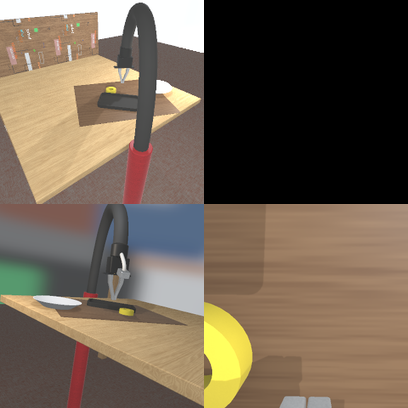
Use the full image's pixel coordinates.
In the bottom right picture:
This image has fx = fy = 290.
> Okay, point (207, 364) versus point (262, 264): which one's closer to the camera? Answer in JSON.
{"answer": "point (262, 264)"}
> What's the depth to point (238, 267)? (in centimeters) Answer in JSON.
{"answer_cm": 15.6}
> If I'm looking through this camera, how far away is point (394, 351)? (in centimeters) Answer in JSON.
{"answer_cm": 15.8}
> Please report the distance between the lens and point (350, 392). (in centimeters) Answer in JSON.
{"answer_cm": 17.0}
